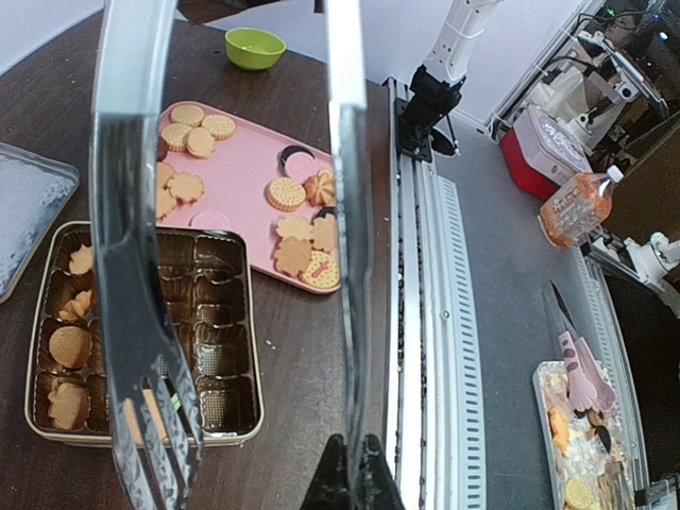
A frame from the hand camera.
Operator: how should u move the fingers to reach the tray at (244, 164) (side, height, depth)
Measure in centimeters.
Robot: 13.9 cm left; 2.7 cm up; 38.6 cm forward
